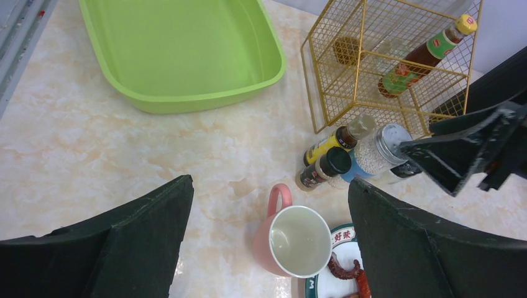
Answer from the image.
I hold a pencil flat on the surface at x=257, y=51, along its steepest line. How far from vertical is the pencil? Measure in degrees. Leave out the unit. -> 18
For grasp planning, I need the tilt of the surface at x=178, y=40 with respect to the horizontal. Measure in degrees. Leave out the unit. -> 1
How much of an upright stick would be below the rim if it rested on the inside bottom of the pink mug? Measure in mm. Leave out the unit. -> 99
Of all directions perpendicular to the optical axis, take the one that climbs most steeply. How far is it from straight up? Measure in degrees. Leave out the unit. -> 60
